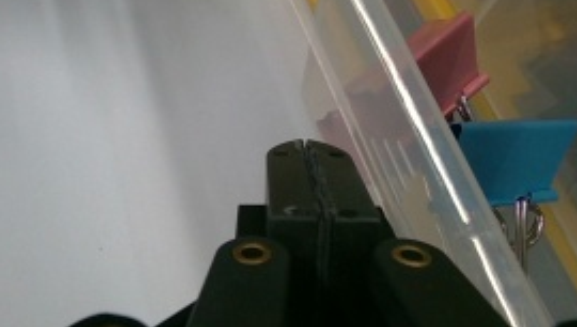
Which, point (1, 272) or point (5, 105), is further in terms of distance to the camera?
point (5, 105)

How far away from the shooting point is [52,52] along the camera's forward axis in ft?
0.99

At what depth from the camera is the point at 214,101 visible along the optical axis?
300 mm

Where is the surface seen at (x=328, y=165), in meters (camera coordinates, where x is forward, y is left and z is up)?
(0.110, -0.009, 0.000)

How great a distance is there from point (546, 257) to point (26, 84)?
13.32 inches

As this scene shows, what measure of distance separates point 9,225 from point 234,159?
0.14 metres

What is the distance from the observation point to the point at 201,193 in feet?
0.91

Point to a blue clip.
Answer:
(516,161)

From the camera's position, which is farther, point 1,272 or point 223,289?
point 1,272

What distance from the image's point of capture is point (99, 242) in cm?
26.2

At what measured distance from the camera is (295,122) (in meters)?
0.30

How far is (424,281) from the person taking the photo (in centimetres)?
7.0

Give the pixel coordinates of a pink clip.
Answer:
(443, 56)

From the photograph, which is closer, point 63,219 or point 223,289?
point 223,289

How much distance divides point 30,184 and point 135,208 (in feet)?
0.22

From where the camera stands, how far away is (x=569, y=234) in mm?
285

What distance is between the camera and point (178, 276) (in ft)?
0.85

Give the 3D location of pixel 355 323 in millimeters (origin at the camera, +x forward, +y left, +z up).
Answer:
(84, -12, -28)
